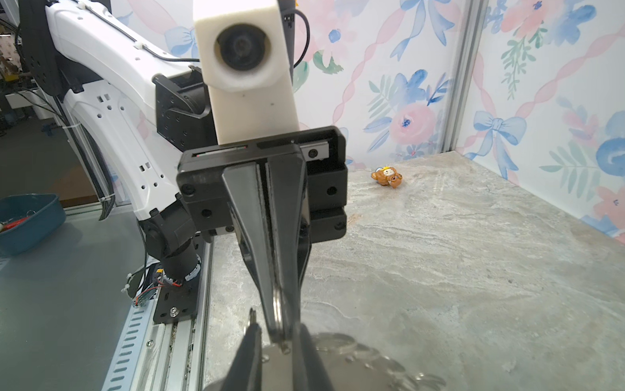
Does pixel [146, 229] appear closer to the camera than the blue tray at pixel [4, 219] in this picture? yes
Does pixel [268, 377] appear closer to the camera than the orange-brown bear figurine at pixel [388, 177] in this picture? yes
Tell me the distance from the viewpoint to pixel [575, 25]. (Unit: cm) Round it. I'd say 55 cm.
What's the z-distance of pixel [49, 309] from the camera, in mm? Pixel [49, 309] sits about 432 mm away.
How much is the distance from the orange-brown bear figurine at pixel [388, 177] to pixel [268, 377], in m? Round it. Roughly 0.50 m in a straight line.
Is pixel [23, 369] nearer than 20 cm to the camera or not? no
